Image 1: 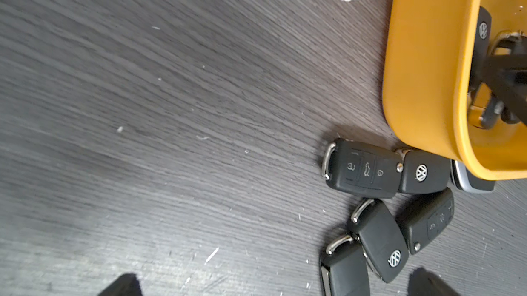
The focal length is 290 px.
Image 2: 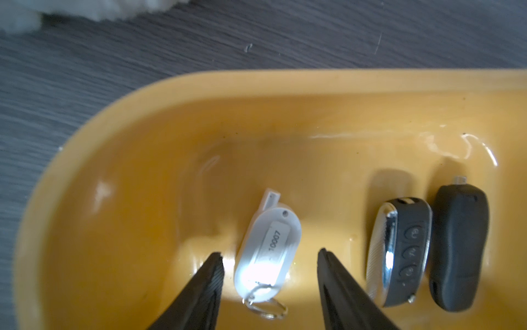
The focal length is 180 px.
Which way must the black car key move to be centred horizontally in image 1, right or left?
Left.
